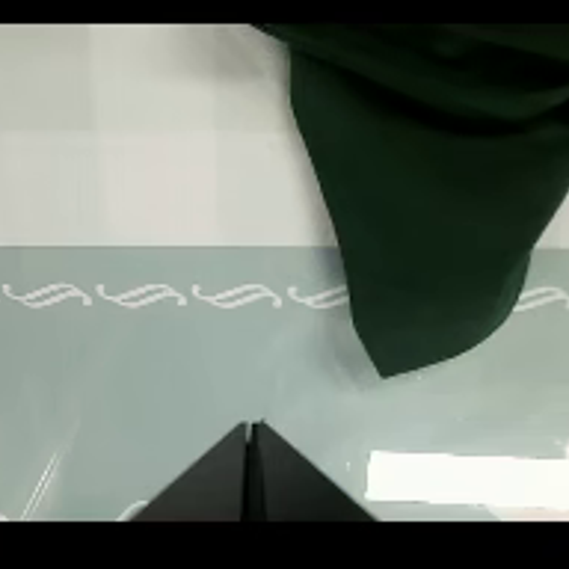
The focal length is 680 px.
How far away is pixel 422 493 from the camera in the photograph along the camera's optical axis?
0.30m

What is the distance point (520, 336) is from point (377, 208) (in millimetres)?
81

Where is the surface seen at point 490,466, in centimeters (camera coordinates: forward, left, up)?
(30.0, -9.0, -8.0)

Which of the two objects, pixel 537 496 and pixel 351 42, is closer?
pixel 351 42

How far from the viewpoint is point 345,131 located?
0.793ft

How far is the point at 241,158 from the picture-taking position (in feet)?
0.81

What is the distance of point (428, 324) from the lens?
0.883 ft

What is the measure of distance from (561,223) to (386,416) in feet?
0.34

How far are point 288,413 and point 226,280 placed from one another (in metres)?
0.07

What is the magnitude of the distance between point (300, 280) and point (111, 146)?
86 mm

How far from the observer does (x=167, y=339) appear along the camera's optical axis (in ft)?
0.89

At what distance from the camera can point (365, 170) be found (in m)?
0.25

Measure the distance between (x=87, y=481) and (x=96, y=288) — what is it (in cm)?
9.4

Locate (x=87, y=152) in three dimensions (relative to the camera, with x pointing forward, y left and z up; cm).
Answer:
(24.2, 7.1, 4.7)

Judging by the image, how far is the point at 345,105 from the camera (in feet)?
0.78

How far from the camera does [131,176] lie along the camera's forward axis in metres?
0.25

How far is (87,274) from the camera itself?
0.852 feet

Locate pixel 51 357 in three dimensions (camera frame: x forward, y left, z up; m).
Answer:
(0.272, 0.095, -0.030)

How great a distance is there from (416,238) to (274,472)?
0.13 m
